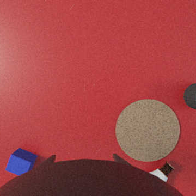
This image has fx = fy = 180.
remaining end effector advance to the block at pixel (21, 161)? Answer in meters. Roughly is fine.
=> Roughly 0.09 m ahead of the tips.
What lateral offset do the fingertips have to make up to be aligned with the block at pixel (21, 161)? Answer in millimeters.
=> Should be 89 mm to the left.
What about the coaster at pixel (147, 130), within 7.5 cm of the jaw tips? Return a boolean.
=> False
